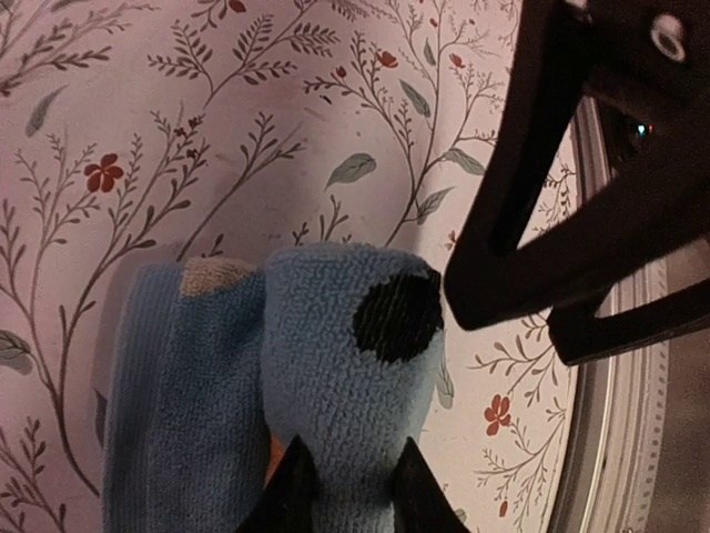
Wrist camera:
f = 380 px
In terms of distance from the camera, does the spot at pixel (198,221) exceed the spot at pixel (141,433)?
Yes
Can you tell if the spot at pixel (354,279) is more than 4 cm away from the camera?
Yes
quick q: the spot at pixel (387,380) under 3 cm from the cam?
No
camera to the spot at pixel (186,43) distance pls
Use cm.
12.9 cm
